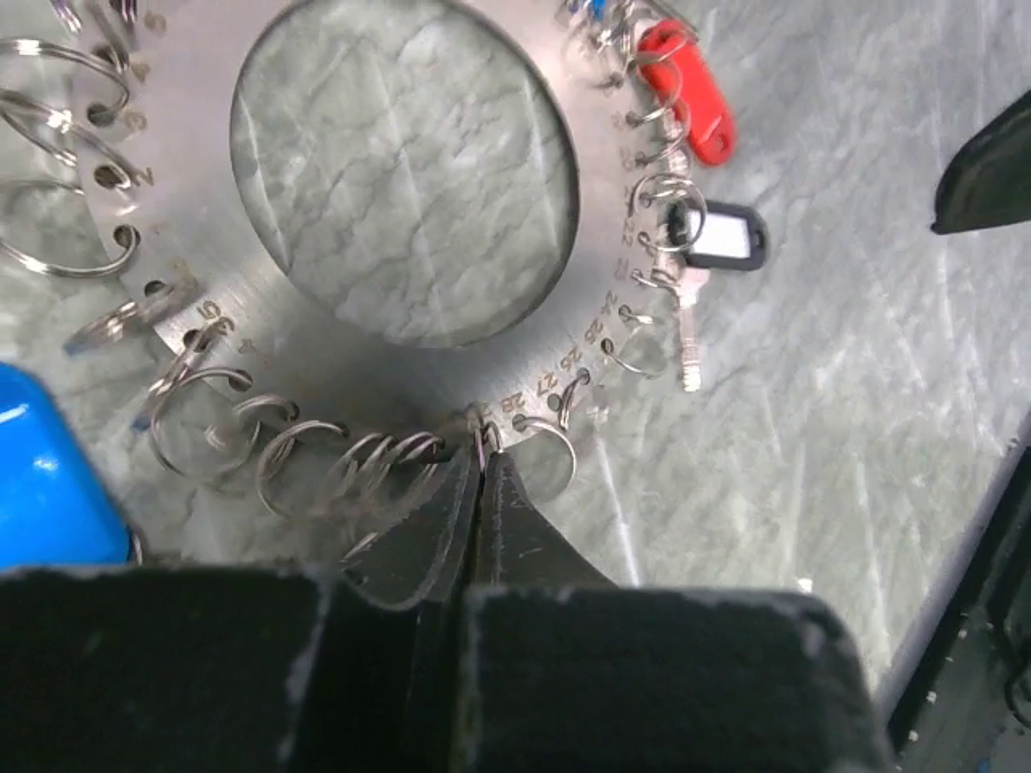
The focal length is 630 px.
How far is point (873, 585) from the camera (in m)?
0.262
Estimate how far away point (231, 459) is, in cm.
13.2
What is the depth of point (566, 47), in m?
0.174
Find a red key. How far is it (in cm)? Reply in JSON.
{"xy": [711, 136], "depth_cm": 20.1}
